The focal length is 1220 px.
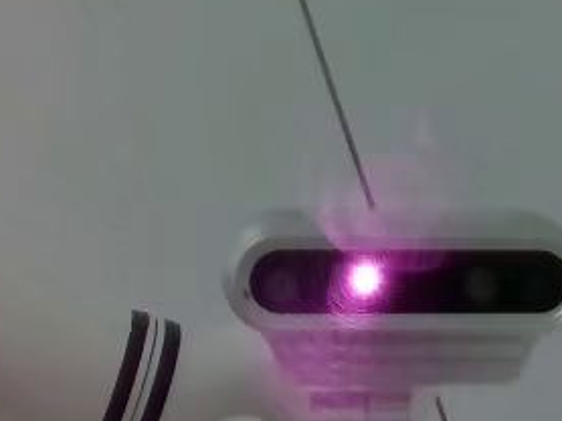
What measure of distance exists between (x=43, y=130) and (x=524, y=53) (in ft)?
0.976

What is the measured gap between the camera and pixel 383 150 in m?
0.757

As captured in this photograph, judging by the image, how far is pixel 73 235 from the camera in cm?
74.9

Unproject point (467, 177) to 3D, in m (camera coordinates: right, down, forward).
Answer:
(0.117, -0.021, 0.761)

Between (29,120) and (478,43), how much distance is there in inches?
10.85

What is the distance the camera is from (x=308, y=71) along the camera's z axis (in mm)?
750

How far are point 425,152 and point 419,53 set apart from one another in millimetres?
62

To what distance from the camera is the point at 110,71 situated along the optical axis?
2.439ft

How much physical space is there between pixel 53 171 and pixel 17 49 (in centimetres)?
7.4

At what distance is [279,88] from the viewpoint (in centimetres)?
75.0

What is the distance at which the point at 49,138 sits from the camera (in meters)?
0.744

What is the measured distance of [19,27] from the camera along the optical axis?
73.9cm

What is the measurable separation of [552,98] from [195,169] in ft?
0.749

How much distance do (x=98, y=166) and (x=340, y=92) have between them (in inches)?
6.01

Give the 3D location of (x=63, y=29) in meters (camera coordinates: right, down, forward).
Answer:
(-0.128, -0.107, 0.740)

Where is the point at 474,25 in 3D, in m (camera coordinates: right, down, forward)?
(0.120, -0.116, 0.755)

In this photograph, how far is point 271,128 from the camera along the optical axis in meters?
0.751

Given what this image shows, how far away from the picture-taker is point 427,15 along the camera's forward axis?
753mm
